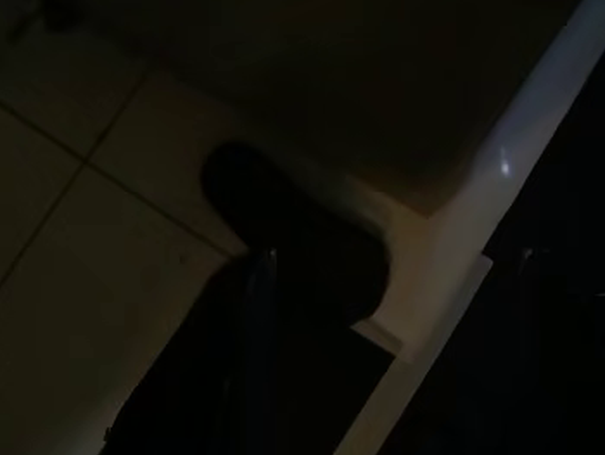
- How far is the point at x=350, y=224 from me, looking through this camera? (Unit: centimeters) Roughly is fine. Reply in plain English.
- The depth of the point at x=350, y=224 is 56 cm.
- What's the as-the-crow-flies distance from the point at x=37, y=251 to the point at x=391, y=260? (Unit: centimeters) Roughly is fine. Reply in plain English.
- The distance separating the point at x=37, y=251 and the point at x=391, y=260 is roughly 29 cm.
- At what distance from the camera does the point at x=204, y=118 appear? (Unit: centimeters) Roughly is fine. Reply in plain English.
- The point at x=204, y=118 has a depth from the camera of 60 cm.
- In the actual world, the point at x=204, y=118 is how far from the point at x=253, y=128? (Unit: centimeters) Roughly is fine. Reply in plain English.
- The distance of the point at x=204, y=118 from the point at x=253, y=128 is about 4 cm.
- Depth estimate for the point at x=47, y=281, please. (Unit: centimeters) Roughly is fine. Reply in plain English.
- The distance from the camera to the point at x=47, y=281 is 60 cm.
- how about the point at x=253, y=128, is it farther than 30 cm from the camera
- yes
- Give me the depth of the point at x=37, y=251. (Unit: centimeters) Roughly is fine. Reply in plain English.
- From the viewpoint of this photo, the point at x=37, y=251 is 60 cm away.
